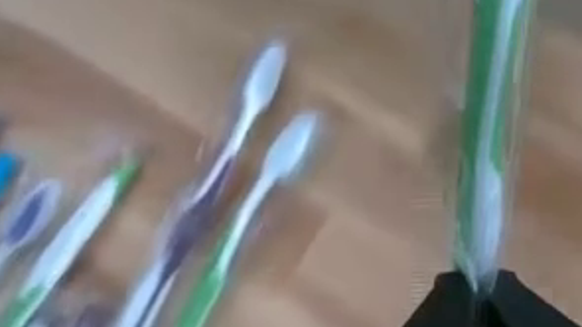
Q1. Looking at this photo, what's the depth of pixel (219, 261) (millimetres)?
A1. 285 mm

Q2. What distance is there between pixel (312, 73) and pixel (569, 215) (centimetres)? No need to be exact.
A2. 13 cm

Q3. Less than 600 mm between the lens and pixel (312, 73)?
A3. yes

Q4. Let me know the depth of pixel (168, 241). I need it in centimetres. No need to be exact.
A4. 29 cm

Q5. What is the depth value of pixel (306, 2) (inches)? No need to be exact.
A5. 12 in

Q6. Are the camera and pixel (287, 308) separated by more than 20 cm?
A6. yes

